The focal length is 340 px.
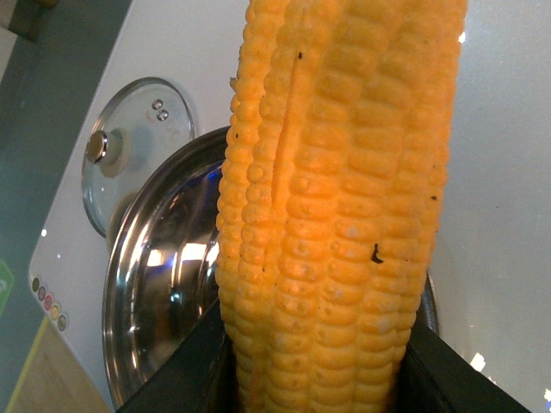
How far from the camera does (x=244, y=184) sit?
0.067 metres

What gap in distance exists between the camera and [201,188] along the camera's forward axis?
24.7cm

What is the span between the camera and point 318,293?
0.062 m

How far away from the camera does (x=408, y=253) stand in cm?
6.3

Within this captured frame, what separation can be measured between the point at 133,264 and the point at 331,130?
229mm

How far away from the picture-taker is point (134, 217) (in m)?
0.244

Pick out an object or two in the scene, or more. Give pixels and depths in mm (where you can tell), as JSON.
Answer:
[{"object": "pot", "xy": [138, 259], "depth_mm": 252}, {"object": "glass lid", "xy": [138, 138]}, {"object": "corn", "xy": [335, 206], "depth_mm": 60}]

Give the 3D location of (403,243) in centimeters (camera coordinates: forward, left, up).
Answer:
(6.2, -2.3, -0.6)

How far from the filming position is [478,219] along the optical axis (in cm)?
26.7

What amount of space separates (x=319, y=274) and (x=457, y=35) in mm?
51

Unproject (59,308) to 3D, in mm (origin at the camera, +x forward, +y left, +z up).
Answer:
(550, 349, -158)

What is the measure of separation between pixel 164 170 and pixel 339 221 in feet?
0.643

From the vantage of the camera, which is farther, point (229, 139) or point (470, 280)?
point (470, 280)

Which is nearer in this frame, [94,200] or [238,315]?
[238,315]

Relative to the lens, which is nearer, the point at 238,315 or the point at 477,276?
the point at 238,315

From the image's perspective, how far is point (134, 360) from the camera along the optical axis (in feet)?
0.809

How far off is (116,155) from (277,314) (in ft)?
1.375

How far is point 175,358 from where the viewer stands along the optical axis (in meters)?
0.064
